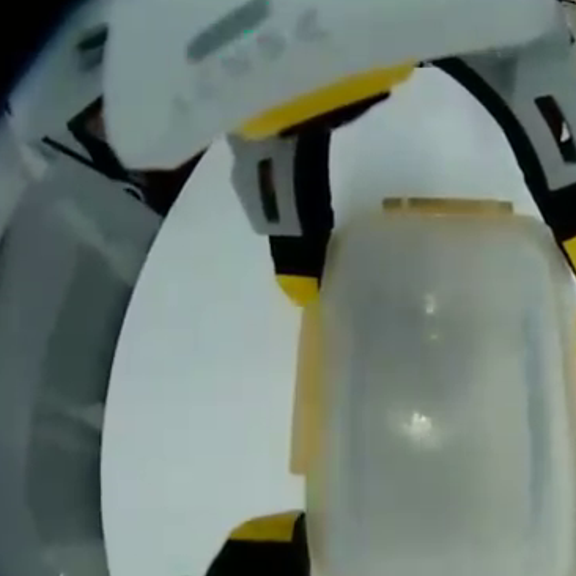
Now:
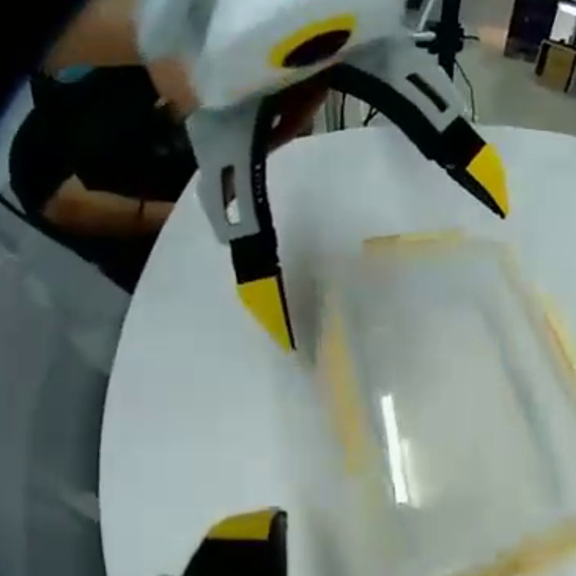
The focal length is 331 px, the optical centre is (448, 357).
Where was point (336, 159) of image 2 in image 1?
[404, 98]
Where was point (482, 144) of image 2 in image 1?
moved
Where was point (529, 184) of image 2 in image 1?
out of view
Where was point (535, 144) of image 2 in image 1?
out of view
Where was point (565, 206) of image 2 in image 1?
out of view
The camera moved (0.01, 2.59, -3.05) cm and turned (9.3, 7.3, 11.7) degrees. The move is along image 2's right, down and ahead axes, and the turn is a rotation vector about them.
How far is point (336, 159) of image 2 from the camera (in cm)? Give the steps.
Match in image 1: (404, 98)
Lens distortion: too large to triangulate
Depth by eye ~ 35.1 cm
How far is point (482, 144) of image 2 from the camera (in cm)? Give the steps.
Match in image 1: it moved, so can't triangulate
Depth by eye ~ 14.5 cm
